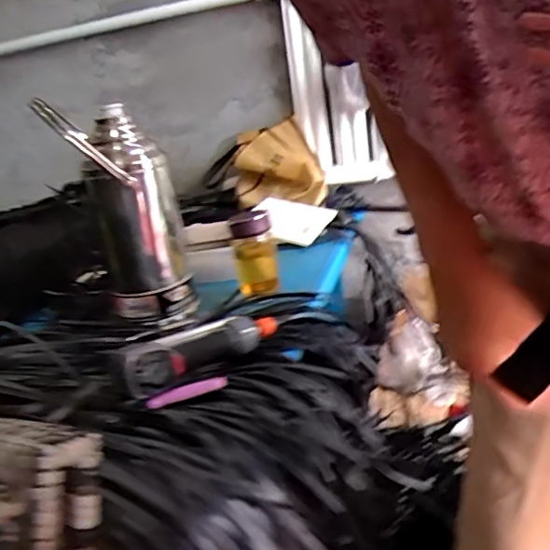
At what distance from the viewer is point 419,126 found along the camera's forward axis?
10.32 inches

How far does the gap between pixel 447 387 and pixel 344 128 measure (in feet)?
2.339

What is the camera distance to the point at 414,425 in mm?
1235

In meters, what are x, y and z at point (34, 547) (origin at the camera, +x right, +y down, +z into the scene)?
(-0.181, 0.205, 0.409)

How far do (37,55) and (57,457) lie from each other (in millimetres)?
1456

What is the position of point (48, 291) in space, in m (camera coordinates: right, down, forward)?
(-0.479, 0.034, 1.150)

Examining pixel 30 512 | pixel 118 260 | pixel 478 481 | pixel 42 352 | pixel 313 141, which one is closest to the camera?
pixel 30 512

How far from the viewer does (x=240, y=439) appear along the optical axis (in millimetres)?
605

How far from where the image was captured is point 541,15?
0.165 m

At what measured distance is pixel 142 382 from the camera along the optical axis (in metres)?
0.656

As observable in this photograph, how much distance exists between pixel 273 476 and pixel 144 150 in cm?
55.3

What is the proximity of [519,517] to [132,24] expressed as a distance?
1576mm

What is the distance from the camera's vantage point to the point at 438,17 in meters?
0.211

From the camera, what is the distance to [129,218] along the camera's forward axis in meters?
0.928

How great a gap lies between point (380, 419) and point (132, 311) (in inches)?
24.94

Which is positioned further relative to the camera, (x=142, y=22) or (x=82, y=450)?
(x=142, y=22)

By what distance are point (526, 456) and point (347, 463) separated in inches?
10.97

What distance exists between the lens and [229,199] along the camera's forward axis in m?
1.474

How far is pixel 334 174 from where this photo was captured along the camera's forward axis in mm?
1485

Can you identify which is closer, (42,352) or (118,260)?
(42,352)

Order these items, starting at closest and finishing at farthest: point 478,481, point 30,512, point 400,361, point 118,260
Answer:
point 30,512
point 478,481
point 118,260
point 400,361

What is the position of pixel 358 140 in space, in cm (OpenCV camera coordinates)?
(22.3, -36.1, 145.7)

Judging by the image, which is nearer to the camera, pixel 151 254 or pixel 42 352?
pixel 42 352
